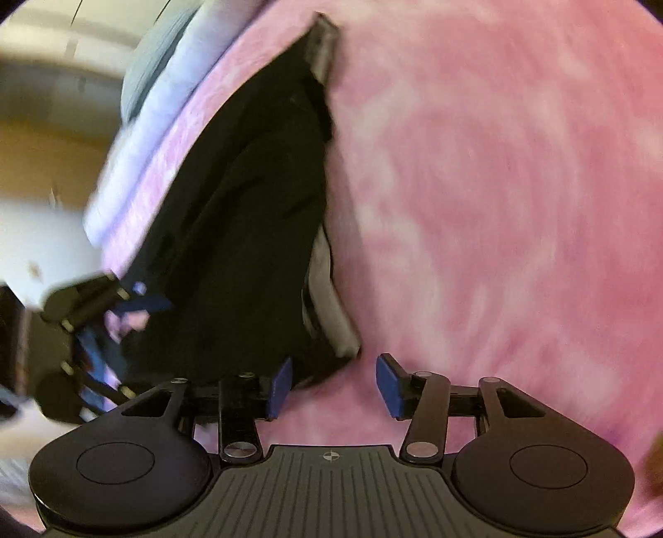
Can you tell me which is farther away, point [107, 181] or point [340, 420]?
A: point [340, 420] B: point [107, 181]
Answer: B
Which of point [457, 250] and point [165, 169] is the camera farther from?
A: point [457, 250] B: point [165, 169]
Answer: B
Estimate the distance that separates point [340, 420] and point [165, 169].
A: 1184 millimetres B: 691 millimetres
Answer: B
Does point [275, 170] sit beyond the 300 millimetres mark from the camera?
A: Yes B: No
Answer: B
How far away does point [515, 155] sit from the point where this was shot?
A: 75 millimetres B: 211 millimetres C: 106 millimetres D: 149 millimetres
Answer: D
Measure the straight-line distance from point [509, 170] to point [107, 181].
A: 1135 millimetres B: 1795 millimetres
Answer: A
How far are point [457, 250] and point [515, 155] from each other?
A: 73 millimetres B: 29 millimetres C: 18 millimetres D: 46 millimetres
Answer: A
